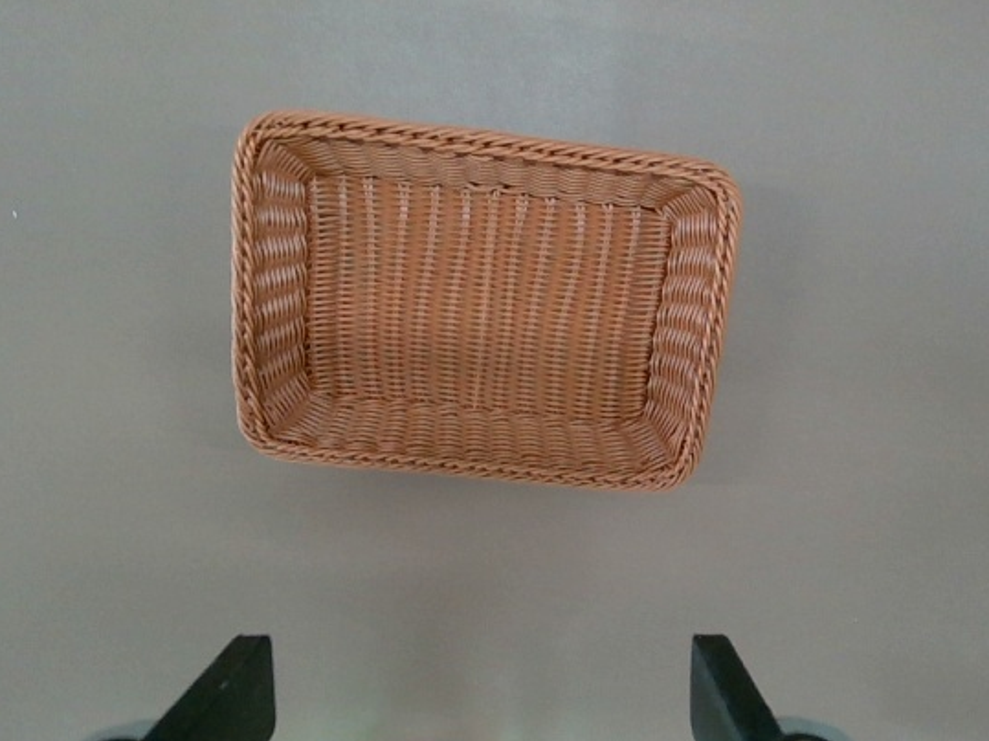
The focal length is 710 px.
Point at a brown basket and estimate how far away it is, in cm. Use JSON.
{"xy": [468, 301], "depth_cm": 55.4}
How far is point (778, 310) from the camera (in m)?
0.573
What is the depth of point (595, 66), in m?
0.518
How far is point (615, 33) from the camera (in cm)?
51.3
